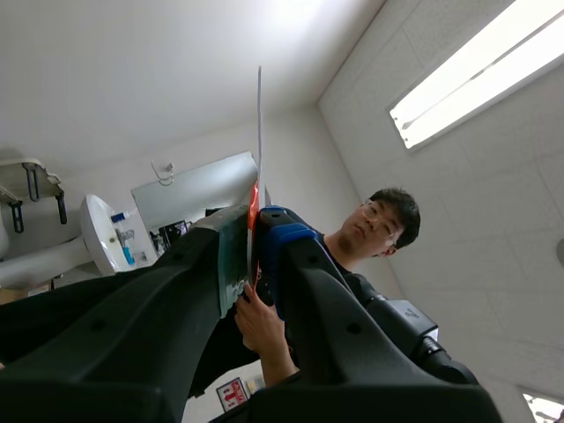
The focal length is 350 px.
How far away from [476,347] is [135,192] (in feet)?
7.905

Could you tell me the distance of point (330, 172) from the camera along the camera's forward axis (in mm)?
2681

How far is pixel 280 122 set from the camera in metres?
2.635

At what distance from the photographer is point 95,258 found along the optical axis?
1940mm

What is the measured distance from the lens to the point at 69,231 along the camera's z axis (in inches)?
86.39

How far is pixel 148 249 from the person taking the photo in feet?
7.531

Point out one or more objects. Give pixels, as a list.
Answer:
- thin white sheet (259, 133)

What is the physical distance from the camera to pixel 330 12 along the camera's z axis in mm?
1668

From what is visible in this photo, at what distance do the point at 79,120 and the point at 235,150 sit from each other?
1060mm

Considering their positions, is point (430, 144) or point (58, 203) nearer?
point (430, 144)

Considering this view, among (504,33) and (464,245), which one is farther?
(464,245)

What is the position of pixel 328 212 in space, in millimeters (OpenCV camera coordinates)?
(308, 25, 2625)

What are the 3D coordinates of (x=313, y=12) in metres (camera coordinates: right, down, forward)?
(0.121, -0.930, 1.616)

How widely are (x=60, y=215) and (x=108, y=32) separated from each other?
1.366 metres

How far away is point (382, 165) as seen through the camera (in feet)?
7.422

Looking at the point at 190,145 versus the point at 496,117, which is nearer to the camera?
the point at 496,117

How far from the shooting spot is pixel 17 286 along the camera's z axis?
1918mm

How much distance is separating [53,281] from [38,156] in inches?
28.84
